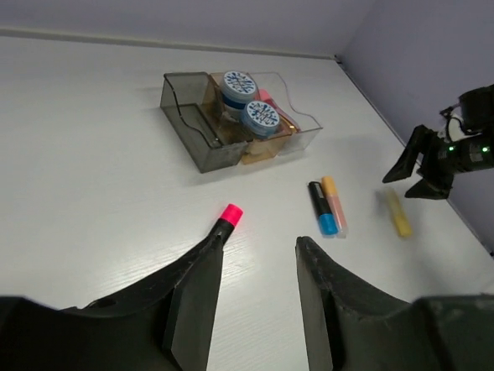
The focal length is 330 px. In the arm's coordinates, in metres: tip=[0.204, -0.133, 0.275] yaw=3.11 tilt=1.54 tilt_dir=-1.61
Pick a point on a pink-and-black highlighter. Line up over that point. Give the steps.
Pink-and-black highlighter: at (231, 213)
Going straight down, the gripper lands at: (165, 363)
Error right in the picture ≈ 0.054 m
Error up in the picture ≈ 0.201 m
Picture right, in the arm's axes = (cos(yaw), sin(yaw)) = (cos(3.11), sin(3.11)) = (-1.000, 0.032)
Picture up, in the arm's axes = (-sin(yaw), cos(yaw)) = (-0.032, -1.000)
Move = error right × picture right + error up × picture up = 0.054 × (-1.000, 0.032) + 0.201 × (-0.032, -1.000) = (-0.060, -0.199) m
Goal = tip + move = (0.204, -0.133) + (-0.060, -0.199) = (0.144, -0.332) m
Distance to move = √((-0.060)² + (-0.199)²) = 0.208 m
Lined up before the move (within 0.02 m)? 0.208 ≥ 0.02, so no
